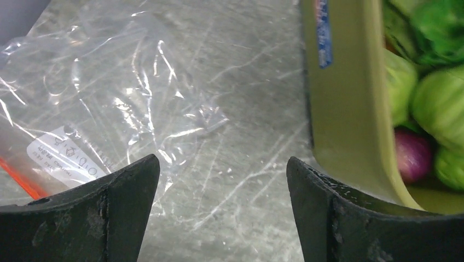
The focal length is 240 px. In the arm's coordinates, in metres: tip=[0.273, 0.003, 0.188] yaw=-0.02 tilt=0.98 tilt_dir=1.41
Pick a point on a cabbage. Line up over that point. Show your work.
Cabbage: at (401, 73)
Going straight down, the gripper lands at: (200, 154)
Error right in the picture ≈ 0.196 m
Error up in the picture ≈ 0.087 m
Picture right, in the arm's axes = (cos(yaw), sin(yaw)) = (cos(-0.02), sin(-0.02)) = (1.000, -0.020)
Picture up, in the arm's axes = (-sin(yaw), cos(yaw)) = (0.020, 1.000)
Move = error right × picture right + error up × picture up = 0.196 × (1.000, -0.020) + 0.087 × (0.020, 1.000) = (0.198, 0.083) m
Goal = tip + move = (0.273, 0.003) + (0.198, 0.083) = (0.471, 0.086) m
Length of the move = √(0.198² + 0.083²) = 0.215 m
Lined up before moving (within 0.02 m)? 0.215 ≥ 0.02, so no
